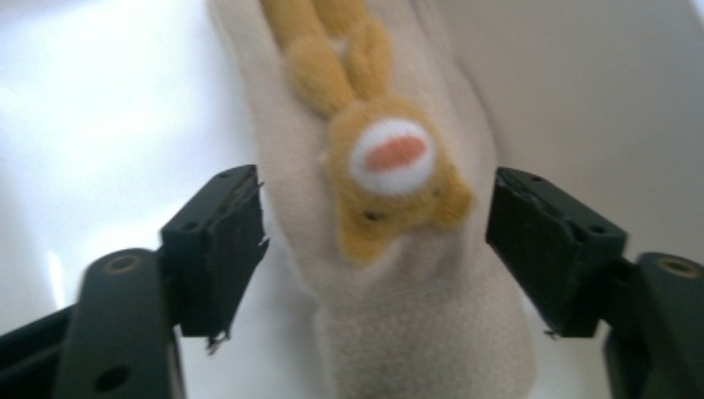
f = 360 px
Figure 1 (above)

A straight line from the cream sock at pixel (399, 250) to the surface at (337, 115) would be 0.043 metres long.
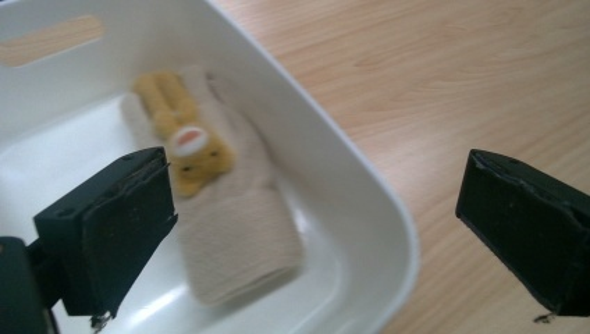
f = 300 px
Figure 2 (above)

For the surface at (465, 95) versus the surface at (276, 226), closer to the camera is the surface at (276, 226).
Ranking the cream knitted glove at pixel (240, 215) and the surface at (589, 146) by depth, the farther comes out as the surface at (589, 146).
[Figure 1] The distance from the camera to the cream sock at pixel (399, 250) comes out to 0.107 metres.
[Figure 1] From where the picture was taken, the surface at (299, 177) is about 0.109 metres away.
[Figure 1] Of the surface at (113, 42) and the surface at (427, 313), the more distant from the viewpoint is the surface at (113, 42).
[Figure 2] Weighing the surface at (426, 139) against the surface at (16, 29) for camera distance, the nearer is the surface at (16, 29).
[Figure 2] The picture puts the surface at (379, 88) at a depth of 0.301 metres.
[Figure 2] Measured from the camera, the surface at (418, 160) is 0.264 metres away.
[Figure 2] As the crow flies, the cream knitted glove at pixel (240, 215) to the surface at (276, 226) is 0.023 metres.
